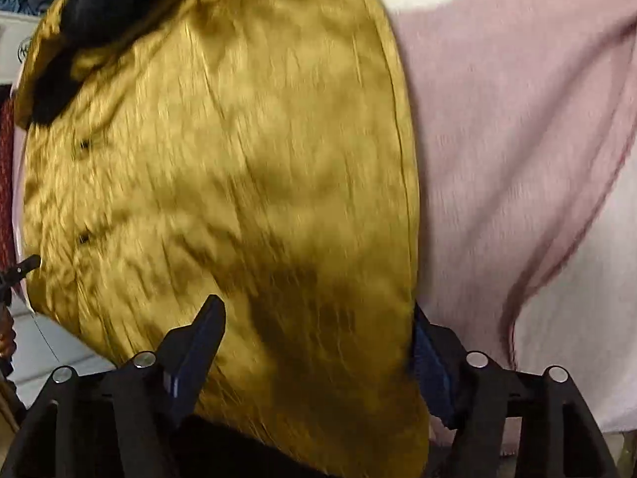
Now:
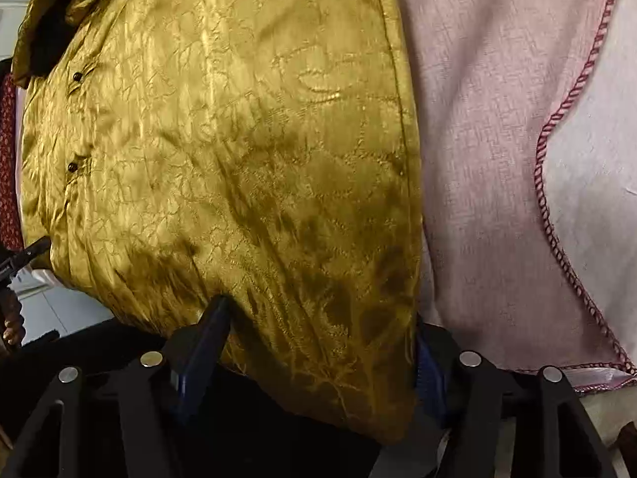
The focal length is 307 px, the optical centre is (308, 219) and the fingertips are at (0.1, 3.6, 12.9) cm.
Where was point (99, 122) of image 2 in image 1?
[112, 206]
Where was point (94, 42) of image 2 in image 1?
[102, 112]
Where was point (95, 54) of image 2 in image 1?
[103, 127]
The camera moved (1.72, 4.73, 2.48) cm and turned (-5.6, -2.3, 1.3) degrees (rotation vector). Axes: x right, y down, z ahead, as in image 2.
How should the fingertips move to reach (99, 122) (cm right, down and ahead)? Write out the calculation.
In image 1: (112, 206)
Lens distortion: too large to triangulate
Estimated depth ≈ 17.1 cm
Right of the camera ≈ -14.7 cm
Down from the camera ≈ -6.9 cm
From the fingertips = (right, down, depth) − fingertips = (-14.7, -6.9, 17.1) − (0.1, 3.6, 12.9) = (-14.8, -10.5, 4.2) cm
Is that point where the fingertips would close? no
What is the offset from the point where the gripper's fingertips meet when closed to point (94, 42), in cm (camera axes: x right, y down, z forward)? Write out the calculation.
In image 1: (102, 112)
Lens distortion: too large to triangulate
Estimated depth ≈ 17.5 cm
Right of the camera ≈ -17.7 cm
Down from the camera ≈ -14.7 cm
From the fingertips = (right, down, depth) − fingertips = (-17.7, -14.7, 17.5) − (0.1, 3.6, 12.9) = (-17.8, -18.3, 4.6) cm
Is that point where the fingertips would close? no
